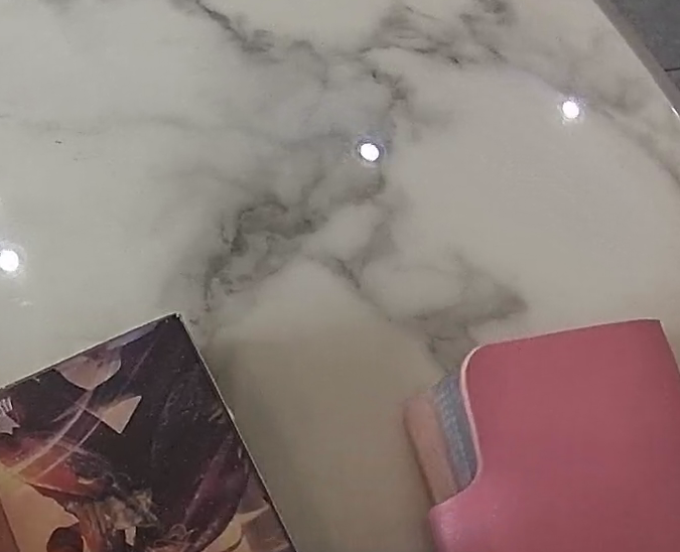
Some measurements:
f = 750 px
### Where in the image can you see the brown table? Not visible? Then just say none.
none

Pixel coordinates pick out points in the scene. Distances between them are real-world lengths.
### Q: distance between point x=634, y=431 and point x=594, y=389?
about 1.3 centimetres

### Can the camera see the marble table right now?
yes

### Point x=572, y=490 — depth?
about 14.8 centimetres

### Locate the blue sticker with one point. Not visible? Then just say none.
none

